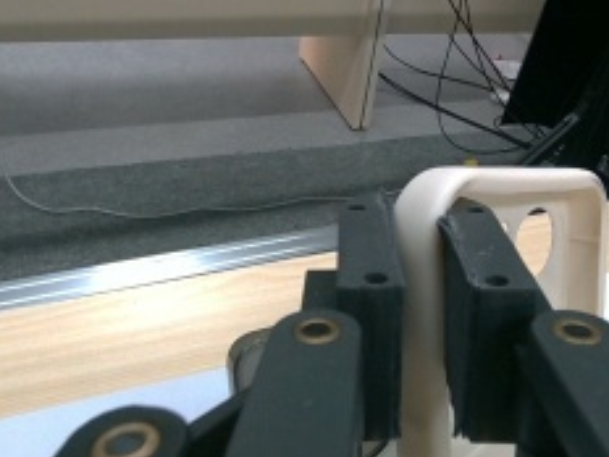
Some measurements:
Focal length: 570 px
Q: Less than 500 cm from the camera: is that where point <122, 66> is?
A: Yep
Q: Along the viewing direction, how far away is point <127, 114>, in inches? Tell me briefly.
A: Measured from the camera, point <127, 114> is 72.4 in away.
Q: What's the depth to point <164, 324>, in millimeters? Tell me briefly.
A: The range from the camera to point <164, 324> is 404 mm.
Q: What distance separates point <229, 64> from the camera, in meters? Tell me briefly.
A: Point <229, 64> is at a depth of 2.167 m.
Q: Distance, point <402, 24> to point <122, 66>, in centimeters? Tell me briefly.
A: The 3D distance between point <402, 24> and point <122, 66> comes to 102.9 cm.
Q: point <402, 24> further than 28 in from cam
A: Yep
